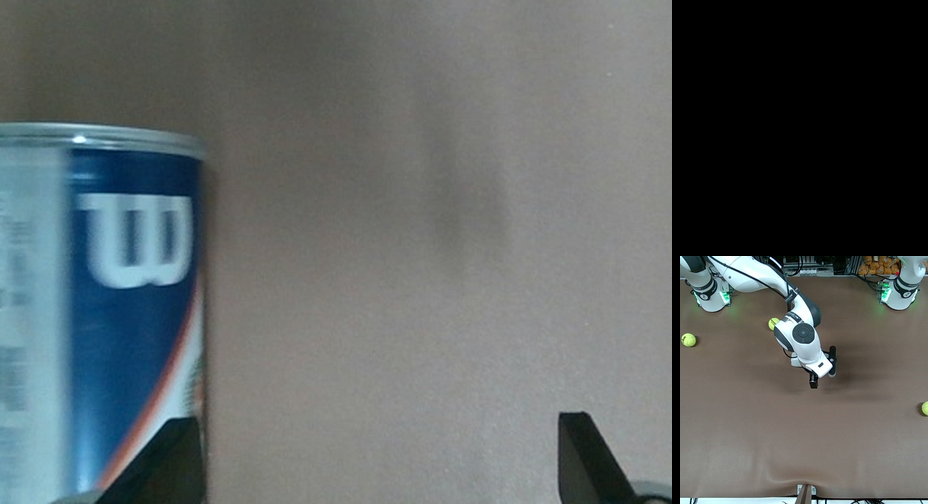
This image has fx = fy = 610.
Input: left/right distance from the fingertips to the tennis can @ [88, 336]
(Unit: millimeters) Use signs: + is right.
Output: -100
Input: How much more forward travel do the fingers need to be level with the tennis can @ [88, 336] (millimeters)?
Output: 41
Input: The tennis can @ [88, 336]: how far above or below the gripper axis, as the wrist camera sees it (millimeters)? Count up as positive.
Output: 14
